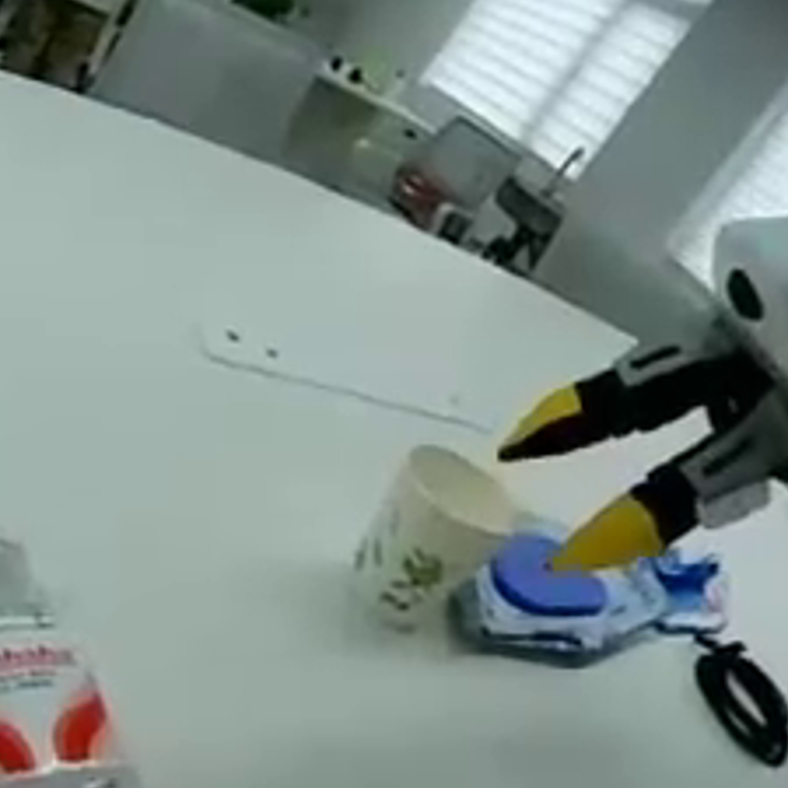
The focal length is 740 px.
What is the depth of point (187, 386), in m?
0.449
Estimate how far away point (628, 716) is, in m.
0.453
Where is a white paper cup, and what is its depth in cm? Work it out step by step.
Location: (425, 551)
Opposite edges: (370, 607), (479, 470)
Apparent size = √((479 − 370)² + (607 − 470)²) = 175 px
Physical size ≈ 9.2 cm
Distance from the camera = focal length × physical size ÷ apparent size = 740 × 9.2 ÷ 175 = 38.9 cm
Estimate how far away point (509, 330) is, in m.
1.015
